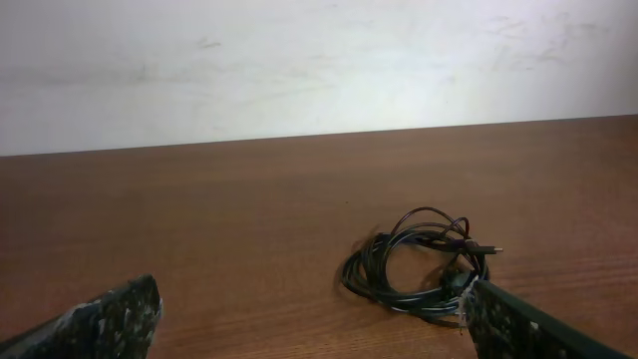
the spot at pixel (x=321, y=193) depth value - 46cm
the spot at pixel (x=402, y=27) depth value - 57cm
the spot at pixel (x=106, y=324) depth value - 7cm
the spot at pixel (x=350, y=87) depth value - 61cm
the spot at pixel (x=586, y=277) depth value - 32cm
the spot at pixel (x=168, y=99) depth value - 56cm
